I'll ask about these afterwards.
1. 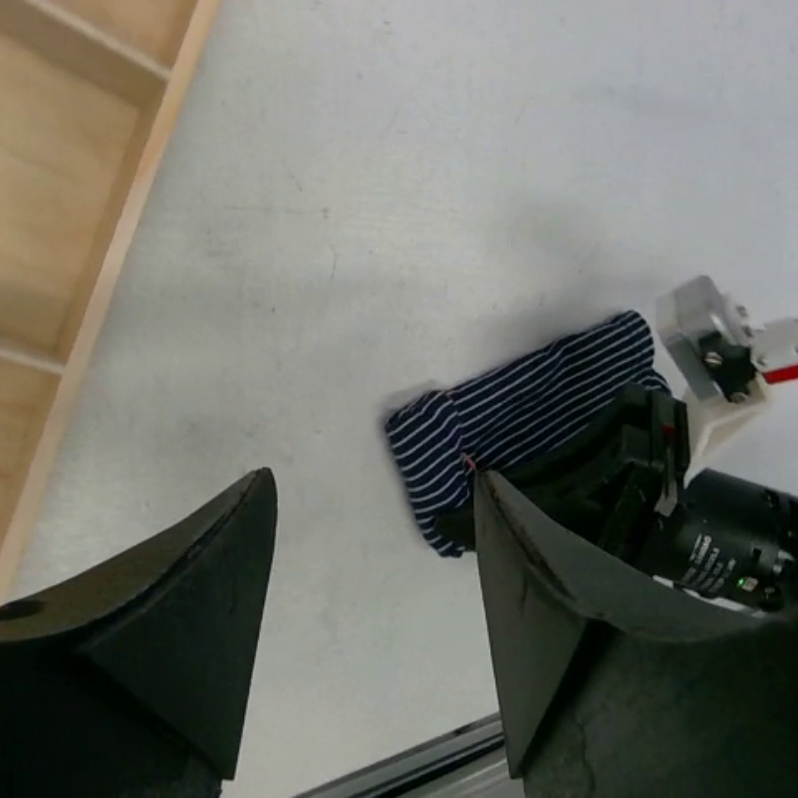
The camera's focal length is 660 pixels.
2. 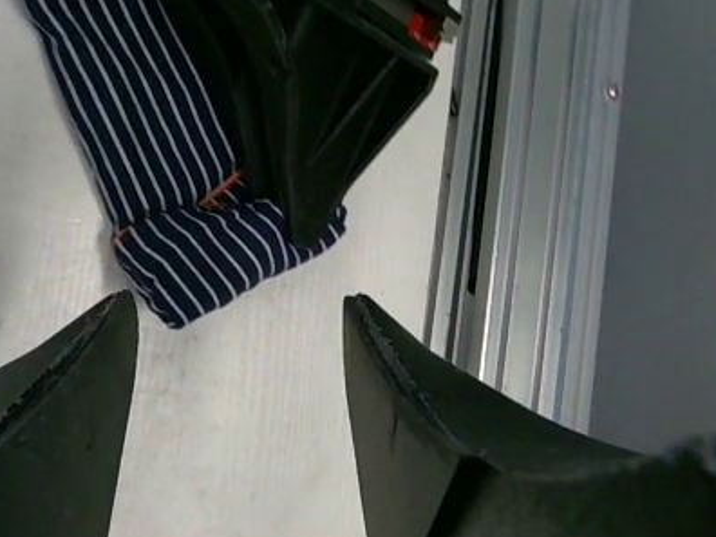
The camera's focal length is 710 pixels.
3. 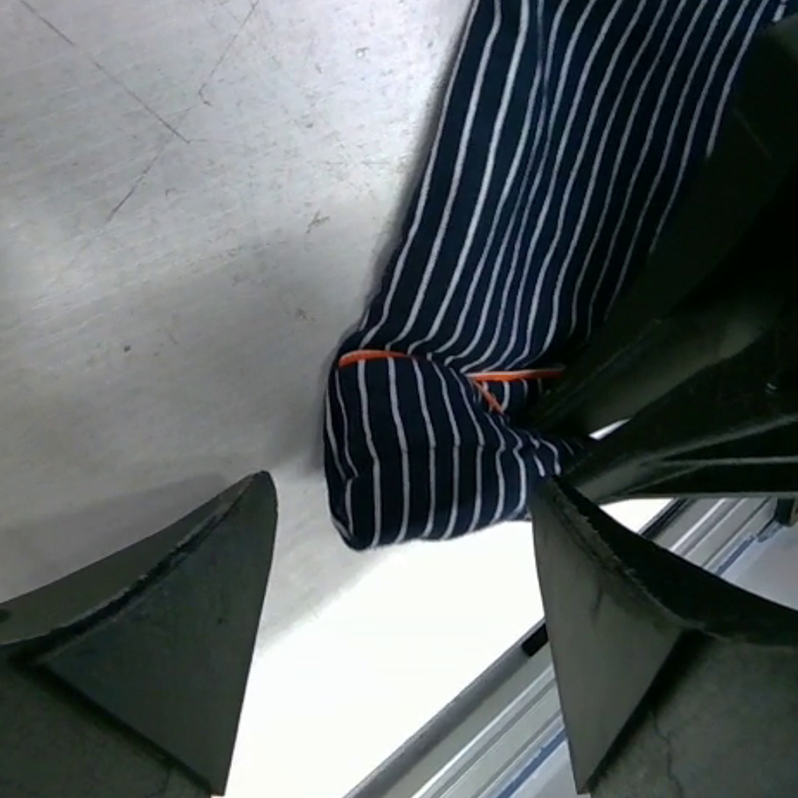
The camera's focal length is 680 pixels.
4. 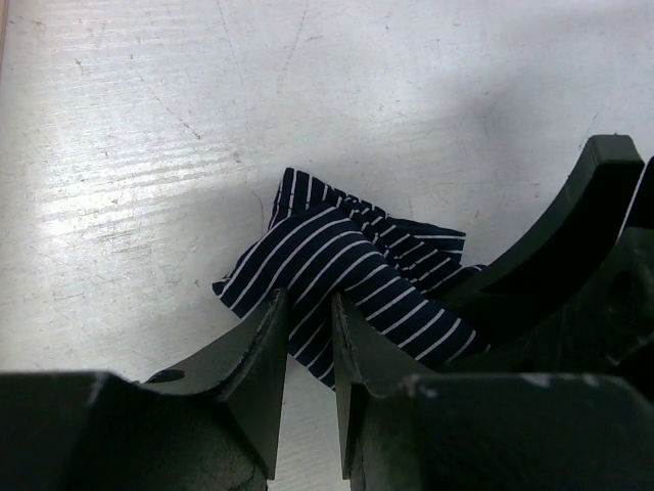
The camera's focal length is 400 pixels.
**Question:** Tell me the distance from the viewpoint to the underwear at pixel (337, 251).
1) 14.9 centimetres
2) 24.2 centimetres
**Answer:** 1)

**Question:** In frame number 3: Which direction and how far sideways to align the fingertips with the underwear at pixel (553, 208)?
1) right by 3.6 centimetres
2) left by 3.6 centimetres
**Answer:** 1)

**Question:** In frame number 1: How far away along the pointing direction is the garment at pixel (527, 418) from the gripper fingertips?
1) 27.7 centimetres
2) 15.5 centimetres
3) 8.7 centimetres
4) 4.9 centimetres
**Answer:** 2)

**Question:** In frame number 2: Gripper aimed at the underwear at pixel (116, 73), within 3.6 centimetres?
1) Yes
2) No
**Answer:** 2)

